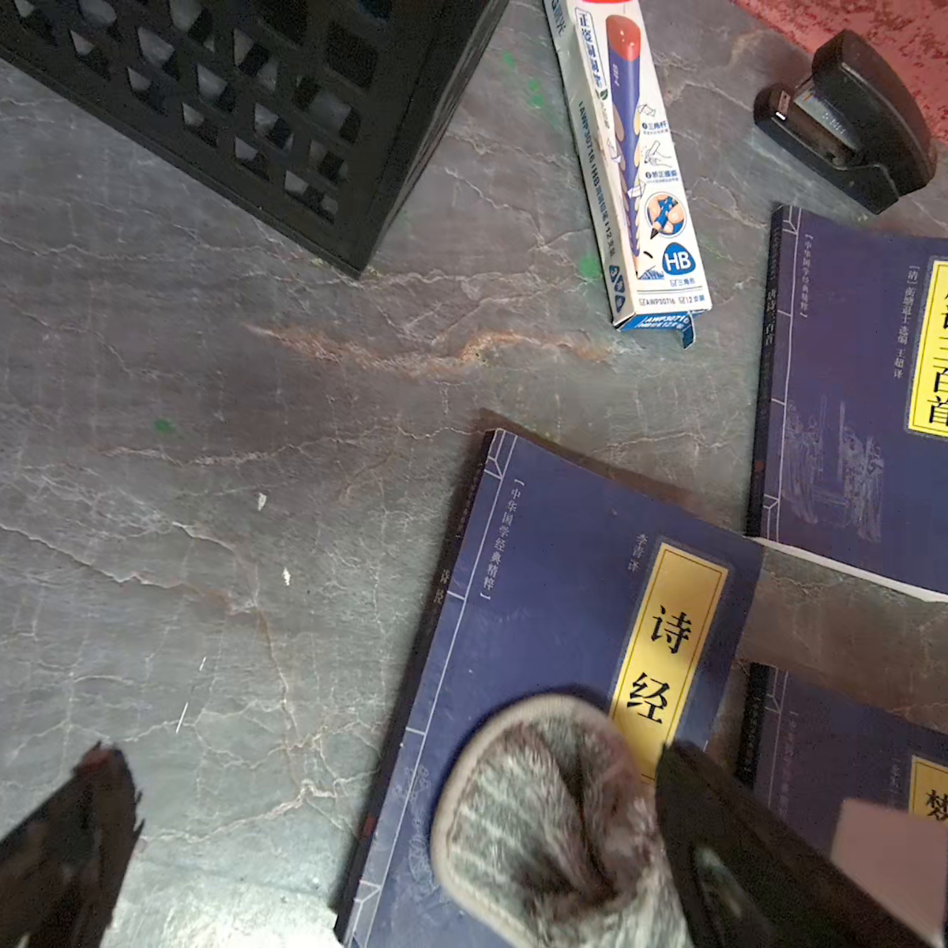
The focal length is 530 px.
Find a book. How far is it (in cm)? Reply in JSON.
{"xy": [894, 314], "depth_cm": 29.9}
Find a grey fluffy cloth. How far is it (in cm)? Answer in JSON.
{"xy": [547, 847], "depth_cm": 19.9}
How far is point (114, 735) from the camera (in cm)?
18.3
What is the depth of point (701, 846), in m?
0.08
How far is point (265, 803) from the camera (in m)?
0.19
